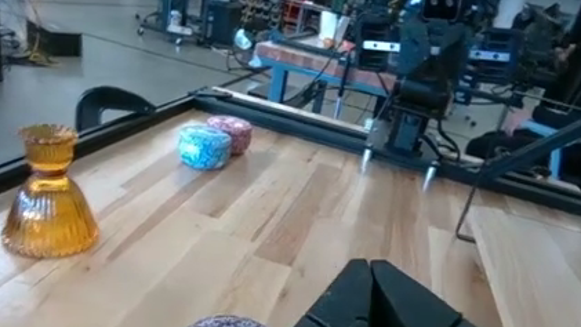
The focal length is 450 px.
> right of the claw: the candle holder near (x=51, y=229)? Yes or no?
no
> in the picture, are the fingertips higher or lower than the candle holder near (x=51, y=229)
lower
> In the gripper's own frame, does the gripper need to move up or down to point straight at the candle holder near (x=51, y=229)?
down
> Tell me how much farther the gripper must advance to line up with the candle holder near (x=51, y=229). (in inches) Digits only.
8.6
